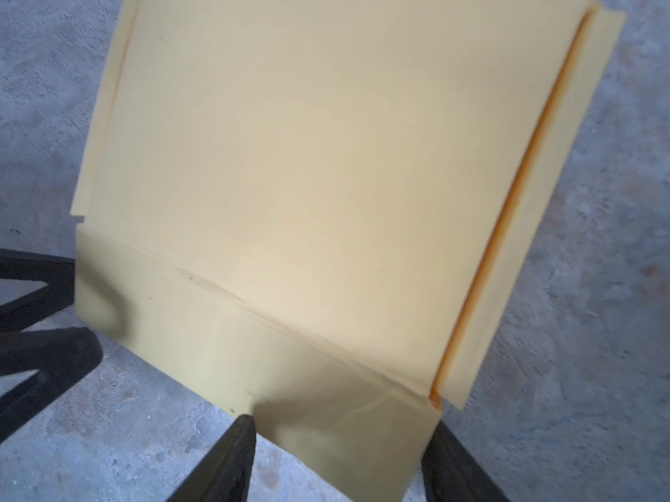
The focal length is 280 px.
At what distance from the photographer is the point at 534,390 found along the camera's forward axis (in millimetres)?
109

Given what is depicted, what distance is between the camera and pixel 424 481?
84mm

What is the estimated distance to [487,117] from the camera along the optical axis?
0.08 metres

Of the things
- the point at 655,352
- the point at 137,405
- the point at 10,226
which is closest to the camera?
the point at 655,352

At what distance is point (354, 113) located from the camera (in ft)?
0.28

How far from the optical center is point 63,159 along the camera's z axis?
17.4 cm

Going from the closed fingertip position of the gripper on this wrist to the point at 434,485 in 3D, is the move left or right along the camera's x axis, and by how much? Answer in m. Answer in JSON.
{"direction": "right", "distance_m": 0.031}

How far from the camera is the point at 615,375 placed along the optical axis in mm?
104

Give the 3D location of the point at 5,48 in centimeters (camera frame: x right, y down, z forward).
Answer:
(-22.0, -12.8, 19.6)

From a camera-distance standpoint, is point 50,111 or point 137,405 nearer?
point 137,405

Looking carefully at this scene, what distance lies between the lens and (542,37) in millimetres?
76

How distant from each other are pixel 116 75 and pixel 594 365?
21.0cm

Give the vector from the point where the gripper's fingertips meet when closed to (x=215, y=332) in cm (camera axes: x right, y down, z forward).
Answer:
(-3.9, -3.0, 0.4)

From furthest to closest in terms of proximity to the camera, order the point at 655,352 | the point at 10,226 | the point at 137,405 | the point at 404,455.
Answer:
the point at 10,226 → the point at 137,405 → the point at 655,352 → the point at 404,455

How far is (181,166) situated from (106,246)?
4.4 cm

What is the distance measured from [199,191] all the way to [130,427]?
0.426 feet

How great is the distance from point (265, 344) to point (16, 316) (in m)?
0.12

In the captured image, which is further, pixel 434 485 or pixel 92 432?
pixel 92 432

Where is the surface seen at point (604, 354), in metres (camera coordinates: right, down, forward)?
(0.102, 0.037, 0.106)

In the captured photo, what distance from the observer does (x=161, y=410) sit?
5.51 inches

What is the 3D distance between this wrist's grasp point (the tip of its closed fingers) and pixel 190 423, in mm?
87

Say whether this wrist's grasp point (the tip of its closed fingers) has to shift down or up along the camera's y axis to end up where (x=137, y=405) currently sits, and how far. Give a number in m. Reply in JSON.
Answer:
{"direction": "down", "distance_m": 0.020}

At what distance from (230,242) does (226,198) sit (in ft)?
0.05

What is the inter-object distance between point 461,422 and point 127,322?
0.454 feet

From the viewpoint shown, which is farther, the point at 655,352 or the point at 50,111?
the point at 50,111

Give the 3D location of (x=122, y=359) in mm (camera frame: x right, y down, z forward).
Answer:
(-115, 55, 148)

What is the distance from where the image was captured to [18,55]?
7.57 inches
